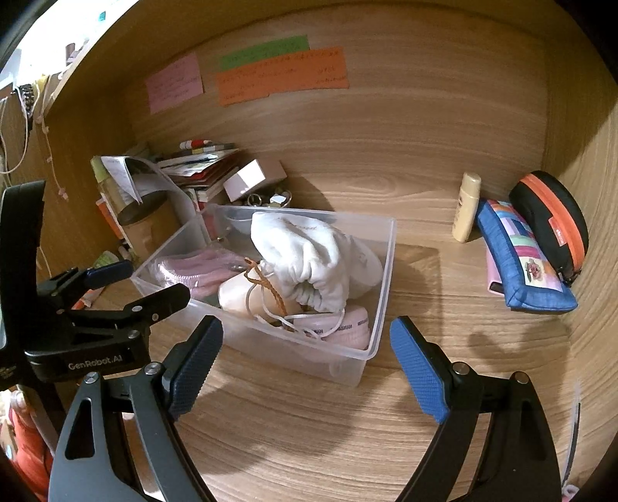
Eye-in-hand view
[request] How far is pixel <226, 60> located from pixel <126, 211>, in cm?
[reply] My estimate is 28.2 cm.
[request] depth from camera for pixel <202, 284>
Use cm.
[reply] Somewhere near 21.0 cm.
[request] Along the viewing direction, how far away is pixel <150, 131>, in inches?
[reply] Roughly 14.8 in.
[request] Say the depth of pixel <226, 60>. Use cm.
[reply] 26.6 cm, roughly.
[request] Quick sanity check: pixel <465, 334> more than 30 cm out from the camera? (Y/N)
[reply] N
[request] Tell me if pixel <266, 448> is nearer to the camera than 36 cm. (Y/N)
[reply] Y
